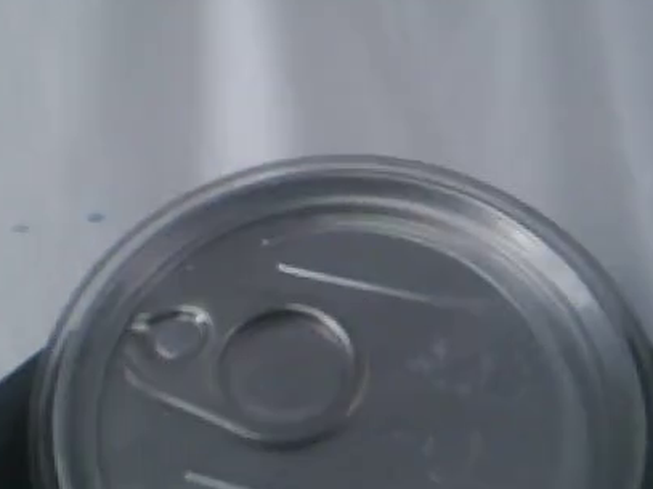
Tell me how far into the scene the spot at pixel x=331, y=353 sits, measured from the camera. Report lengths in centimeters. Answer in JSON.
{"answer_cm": 9.0}
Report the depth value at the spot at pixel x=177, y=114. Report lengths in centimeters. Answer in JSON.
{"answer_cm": 50.9}
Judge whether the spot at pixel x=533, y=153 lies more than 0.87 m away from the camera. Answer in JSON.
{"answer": false}
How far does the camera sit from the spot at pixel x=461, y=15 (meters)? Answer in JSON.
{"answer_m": 0.578}
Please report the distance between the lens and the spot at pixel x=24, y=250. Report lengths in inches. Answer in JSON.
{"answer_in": 19.3}
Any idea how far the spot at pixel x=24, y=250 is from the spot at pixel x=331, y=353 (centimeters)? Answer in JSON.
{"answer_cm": 44.2}
